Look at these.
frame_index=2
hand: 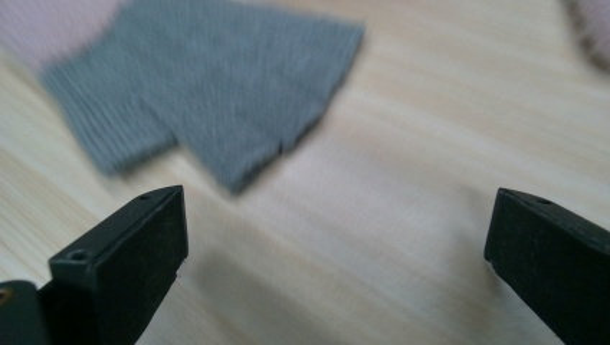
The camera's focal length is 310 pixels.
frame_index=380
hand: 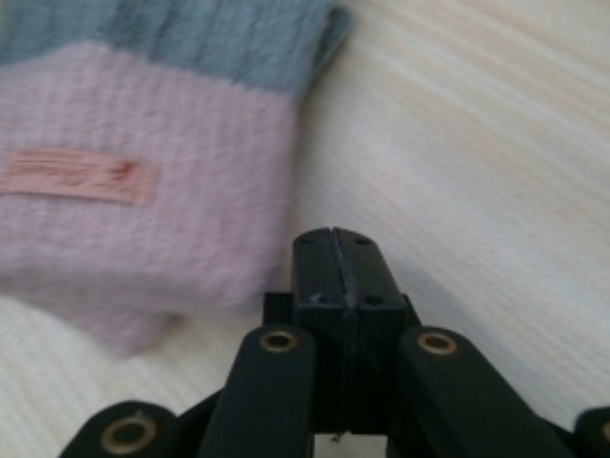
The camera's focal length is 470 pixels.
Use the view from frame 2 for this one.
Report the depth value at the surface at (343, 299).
By my estimate, the surface at (343, 299) is 10 centimetres from the camera.
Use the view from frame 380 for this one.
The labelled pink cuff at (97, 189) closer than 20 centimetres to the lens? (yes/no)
Yes
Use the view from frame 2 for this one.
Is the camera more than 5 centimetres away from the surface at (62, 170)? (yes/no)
Yes
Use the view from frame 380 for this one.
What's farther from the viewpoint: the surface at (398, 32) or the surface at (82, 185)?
Comparing the surface at (398, 32) with the surface at (82, 185), the object at greater depth is the surface at (398, 32).
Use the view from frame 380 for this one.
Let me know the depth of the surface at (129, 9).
The surface at (129, 9) sits 12 centimetres from the camera.
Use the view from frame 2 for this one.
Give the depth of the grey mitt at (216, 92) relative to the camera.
The grey mitt at (216, 92) has a depth from the camera of 15 centimetres.
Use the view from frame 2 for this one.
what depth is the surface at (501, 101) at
The surface at (501, 101) has a depth from the camera of 14 centimetres.
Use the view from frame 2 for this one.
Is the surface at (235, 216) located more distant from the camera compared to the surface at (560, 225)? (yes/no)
Yes
